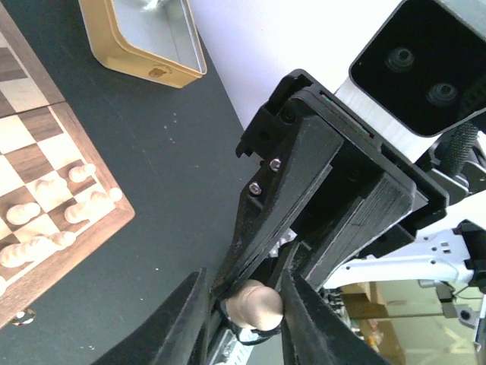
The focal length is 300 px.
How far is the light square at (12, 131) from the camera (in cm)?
26.4
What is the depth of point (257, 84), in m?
0.71
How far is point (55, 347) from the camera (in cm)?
26.5
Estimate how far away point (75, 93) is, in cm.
35.0
